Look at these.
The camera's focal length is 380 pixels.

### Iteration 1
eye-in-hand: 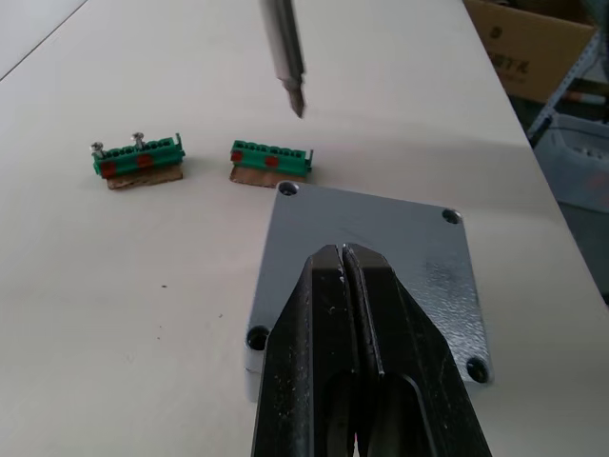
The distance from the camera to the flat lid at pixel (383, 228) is 6 inches.
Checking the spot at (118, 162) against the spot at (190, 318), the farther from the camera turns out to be the spot at (118, 162).

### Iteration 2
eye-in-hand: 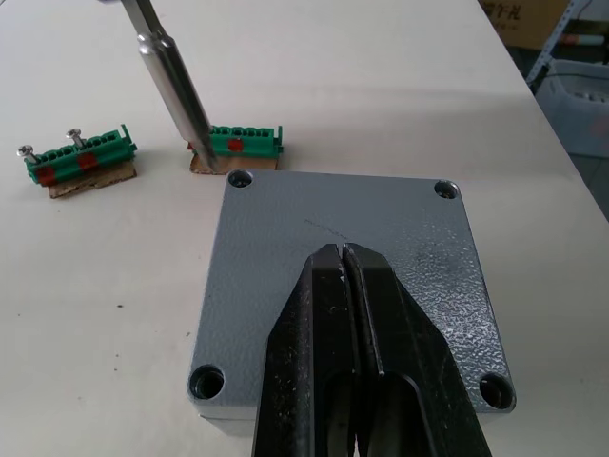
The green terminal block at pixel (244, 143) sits 8 inches from the camera.
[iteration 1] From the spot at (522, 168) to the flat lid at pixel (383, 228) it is 8 inches.
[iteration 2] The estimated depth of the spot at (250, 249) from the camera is 4 inches.

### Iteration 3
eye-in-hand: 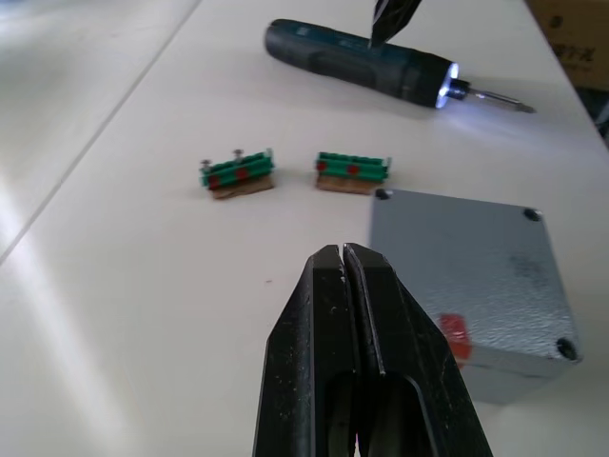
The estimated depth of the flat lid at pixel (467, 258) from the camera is 6 inches.
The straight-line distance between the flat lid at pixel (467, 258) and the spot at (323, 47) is 10 inches.

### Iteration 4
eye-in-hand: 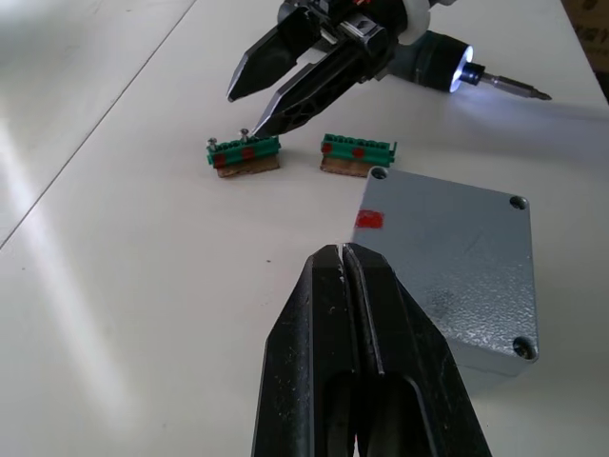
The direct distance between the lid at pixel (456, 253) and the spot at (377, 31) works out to 5 inches.
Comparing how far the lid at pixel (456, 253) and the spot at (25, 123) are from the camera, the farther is the spot at (25, 123).
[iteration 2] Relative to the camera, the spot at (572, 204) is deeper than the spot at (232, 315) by 4 inches.
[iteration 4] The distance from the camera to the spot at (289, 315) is 3 inches.
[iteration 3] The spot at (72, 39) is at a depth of 16 inches.
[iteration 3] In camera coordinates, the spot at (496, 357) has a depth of 5 inches.
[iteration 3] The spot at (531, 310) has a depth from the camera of 6 inches.
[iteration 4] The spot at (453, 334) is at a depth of 5 inches.
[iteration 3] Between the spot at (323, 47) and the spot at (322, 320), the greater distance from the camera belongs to the spot at (323, 47).
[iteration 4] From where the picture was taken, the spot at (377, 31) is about 8 inches away.
